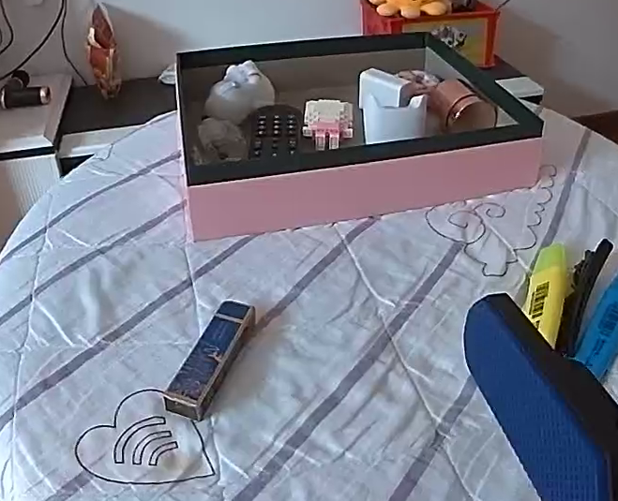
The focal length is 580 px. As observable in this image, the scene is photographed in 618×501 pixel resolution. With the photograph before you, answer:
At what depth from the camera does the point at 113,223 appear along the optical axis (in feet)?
1.376

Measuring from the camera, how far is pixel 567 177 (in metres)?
0.461

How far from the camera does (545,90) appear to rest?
1829 mm

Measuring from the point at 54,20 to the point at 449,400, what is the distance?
4.511ft

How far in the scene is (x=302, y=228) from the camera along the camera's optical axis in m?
0.424

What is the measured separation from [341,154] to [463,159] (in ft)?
0.321

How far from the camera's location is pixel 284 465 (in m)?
0.269

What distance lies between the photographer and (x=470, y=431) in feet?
0.926

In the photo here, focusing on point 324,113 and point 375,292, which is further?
point 324,113

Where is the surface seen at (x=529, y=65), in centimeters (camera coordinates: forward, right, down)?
(174.9, 74.7, -57.4)

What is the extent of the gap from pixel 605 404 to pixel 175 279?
1.059ft

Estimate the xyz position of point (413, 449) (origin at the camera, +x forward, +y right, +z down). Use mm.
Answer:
(276, 54, 101)

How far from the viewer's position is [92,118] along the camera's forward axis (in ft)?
4.082

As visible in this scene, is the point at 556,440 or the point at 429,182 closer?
the point at 556,440

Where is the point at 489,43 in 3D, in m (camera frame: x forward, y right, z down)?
(1.418, 0.496, -0.525)

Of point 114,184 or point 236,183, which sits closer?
point 236,183

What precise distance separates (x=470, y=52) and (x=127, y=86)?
2.970 feet

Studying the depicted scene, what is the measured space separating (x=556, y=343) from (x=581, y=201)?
0.165 m

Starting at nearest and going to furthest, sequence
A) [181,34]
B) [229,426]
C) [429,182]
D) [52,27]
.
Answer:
[229,426]
[429,182]
[52,27]
[181,34]

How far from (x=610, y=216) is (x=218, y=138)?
32.9 centimetres

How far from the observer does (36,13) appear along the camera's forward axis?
1249 millimetres

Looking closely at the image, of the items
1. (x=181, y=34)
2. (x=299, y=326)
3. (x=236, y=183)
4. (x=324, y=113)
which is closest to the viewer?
(x=299, y=326)

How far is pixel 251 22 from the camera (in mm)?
1436
